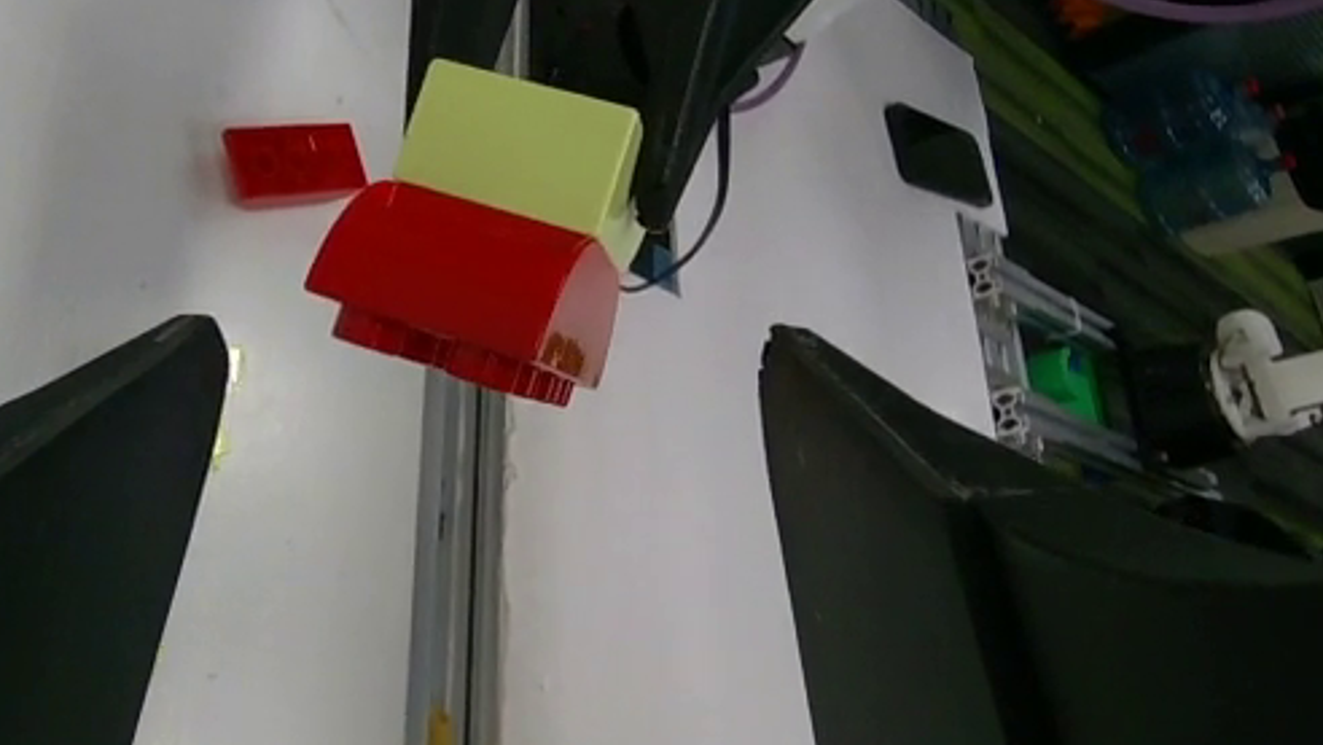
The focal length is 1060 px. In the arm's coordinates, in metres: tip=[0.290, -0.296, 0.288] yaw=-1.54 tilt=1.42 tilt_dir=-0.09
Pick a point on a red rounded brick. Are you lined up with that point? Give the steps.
Red rounded brick: at (471, 286)
Where the gripper would land if it went straight down: (478, 348)
Error right in the image ≈ -0.011 m
Error up in the image ≈ 0.001 m
Image right, in the arm's axes = (cos(yaw), sin(yaw)) = (cos(-1.54), sin(-1.54)) = (0.031, -1.000)
Image up, in the arm's axes = (-sin(yaw), cos(yaw)) = (1.000, 0.031)
Move = error right × image right + error up × image up = -0.011 × (0.031, -1.000) + 0.001 × (1.000, 0.031) = (0.001, 0.011) m
Target = tip + move = (0.290, -0.296) + (0.001, 0.011) = (0.291, -0.285) m
Length of the move = √(0.001² + 0.011²) = 0.011 m
Lined up (within 0.02 m)? 0.011 < 0.02, so yes
